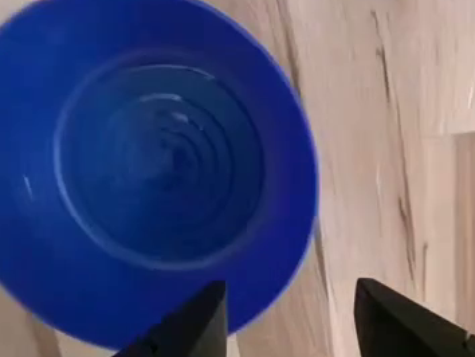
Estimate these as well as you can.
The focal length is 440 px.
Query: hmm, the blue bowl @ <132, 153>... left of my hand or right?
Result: left
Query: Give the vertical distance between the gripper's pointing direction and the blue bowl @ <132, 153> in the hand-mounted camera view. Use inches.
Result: up: 0.8 inches
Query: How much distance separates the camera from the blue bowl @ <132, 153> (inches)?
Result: 7.1 inches
